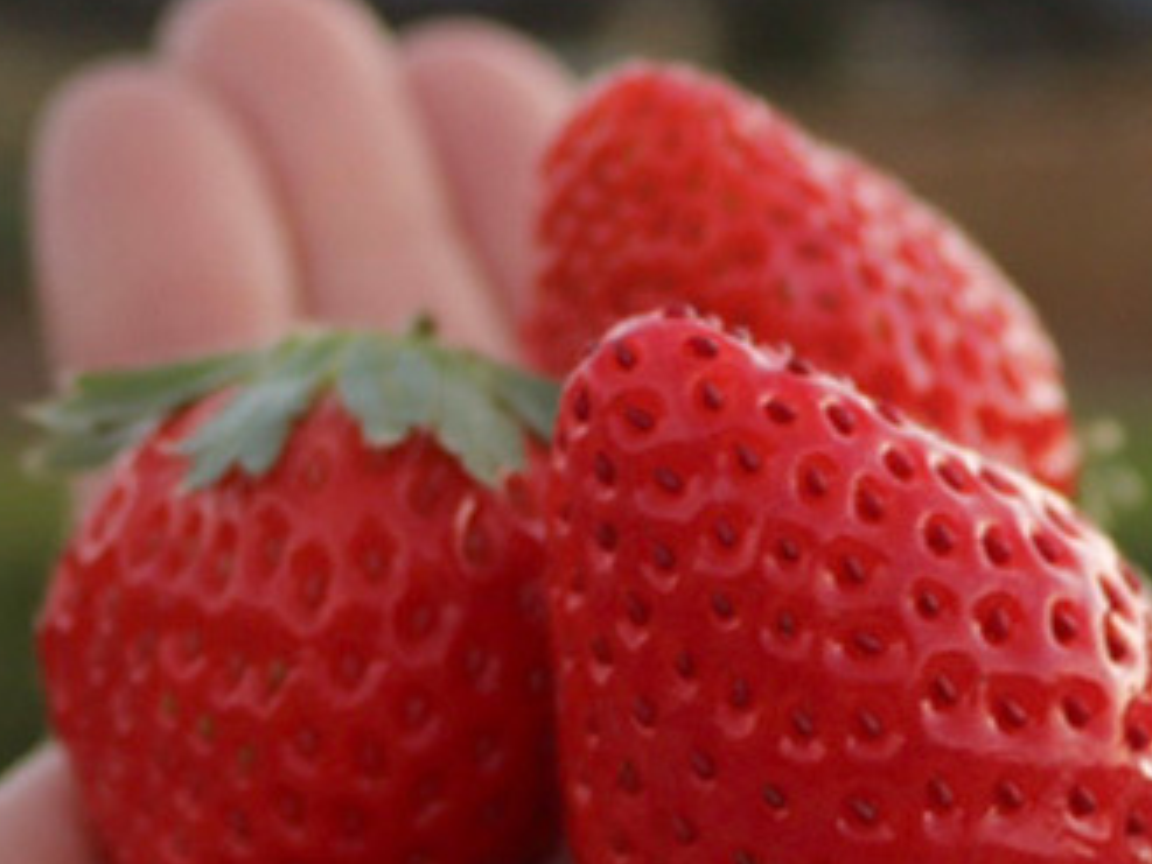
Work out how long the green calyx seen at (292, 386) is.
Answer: I'd guess 32 mm.
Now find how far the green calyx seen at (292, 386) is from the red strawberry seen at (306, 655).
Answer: I get 17 mm.
